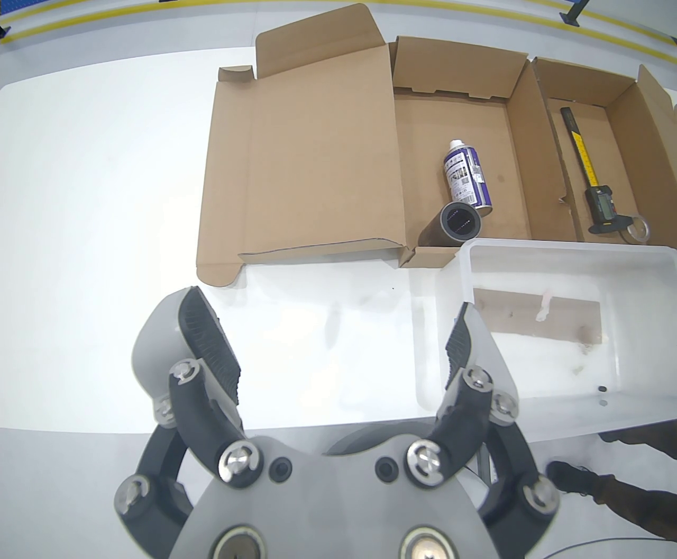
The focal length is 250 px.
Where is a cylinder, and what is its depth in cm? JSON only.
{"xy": [457, 224], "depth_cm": 30.6}
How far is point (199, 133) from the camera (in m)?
0.38
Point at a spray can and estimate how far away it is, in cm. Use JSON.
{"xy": [466, 183], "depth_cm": 32.8}
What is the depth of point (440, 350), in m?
0.33
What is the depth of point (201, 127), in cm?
38.0
